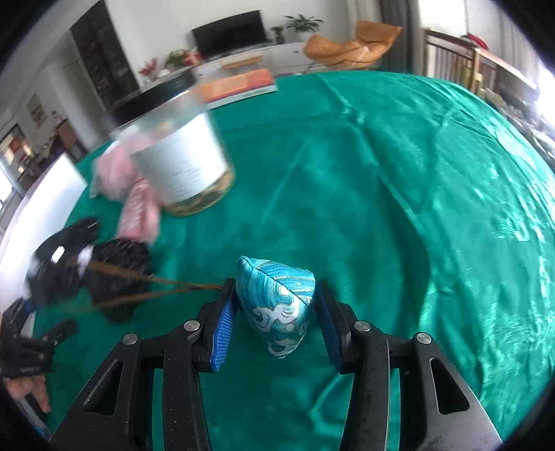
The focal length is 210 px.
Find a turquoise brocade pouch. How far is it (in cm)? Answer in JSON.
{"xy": [278, 306], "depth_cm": 9.1}
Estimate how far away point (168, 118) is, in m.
0.120
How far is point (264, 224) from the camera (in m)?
0.166
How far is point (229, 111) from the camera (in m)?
0.320
